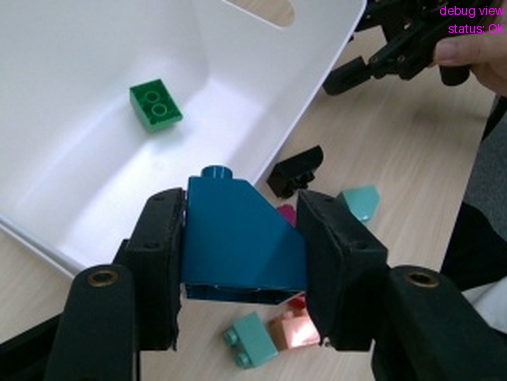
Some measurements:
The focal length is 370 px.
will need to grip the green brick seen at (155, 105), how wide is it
about 1.4 inches

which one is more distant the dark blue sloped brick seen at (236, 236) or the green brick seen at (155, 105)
the green brick

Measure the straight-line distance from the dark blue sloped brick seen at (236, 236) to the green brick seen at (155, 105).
about 10.1 inches

